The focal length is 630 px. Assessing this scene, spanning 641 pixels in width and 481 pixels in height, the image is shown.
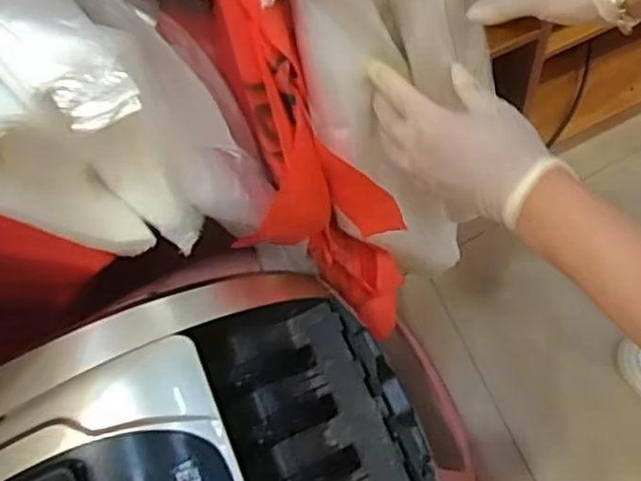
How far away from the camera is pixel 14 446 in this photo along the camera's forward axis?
0.409 m

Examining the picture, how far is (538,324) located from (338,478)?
0.541m

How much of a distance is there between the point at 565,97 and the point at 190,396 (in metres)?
0.745

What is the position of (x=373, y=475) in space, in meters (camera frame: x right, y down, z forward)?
(0.042, 0.158, 0.470)

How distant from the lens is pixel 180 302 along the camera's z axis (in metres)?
0.439

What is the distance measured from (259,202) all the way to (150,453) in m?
0.148

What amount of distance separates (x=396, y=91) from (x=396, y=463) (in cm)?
25.8

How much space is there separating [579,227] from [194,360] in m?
0.241

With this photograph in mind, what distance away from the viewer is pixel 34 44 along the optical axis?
284 millimetres

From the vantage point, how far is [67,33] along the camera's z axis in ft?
0.918

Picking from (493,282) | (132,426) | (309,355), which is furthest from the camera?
(493,282)

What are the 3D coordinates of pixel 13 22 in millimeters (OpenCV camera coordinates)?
(-122, -92, 284)

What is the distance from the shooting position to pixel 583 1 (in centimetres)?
35.5

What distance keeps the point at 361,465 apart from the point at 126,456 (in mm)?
159

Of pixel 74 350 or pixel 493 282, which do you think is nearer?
pixel 74 350

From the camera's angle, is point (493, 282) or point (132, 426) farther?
point (493, 282)

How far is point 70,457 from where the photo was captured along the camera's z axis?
0.397m

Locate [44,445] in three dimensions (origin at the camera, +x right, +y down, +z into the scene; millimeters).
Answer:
(-138, 103, 404)

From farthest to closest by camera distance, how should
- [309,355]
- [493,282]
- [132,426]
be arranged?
[493,282], [309,355], [132,426]

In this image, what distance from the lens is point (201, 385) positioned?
0.415 metres

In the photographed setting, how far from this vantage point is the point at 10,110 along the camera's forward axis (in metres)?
0.298

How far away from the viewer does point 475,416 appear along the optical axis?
910 millimetres
